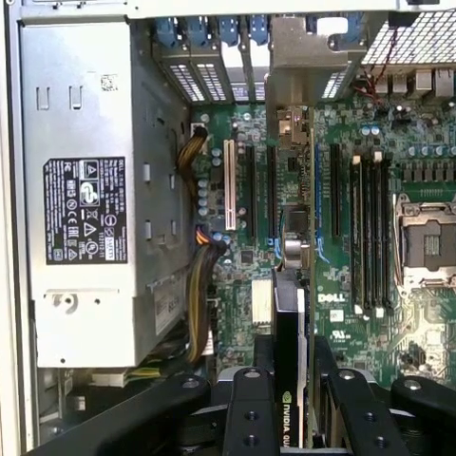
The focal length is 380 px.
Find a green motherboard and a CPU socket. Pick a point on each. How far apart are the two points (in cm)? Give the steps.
Green motherboard: at (426, 137), depth: about 36.4 cm
CPU socket: at (431, 230), depth: about 36.5 cm
Difference across the image: about 9.1 cm
Depth difference = 36.5 - 36.4 = 0.1 cm
Distance = sqrt(difference across the image^2 + depth difference^2) = sqrt(9.1^2 + 0.1^2) = 9.1 cm
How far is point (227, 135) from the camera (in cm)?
36.7
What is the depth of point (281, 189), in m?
0.37
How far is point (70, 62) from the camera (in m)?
0.22
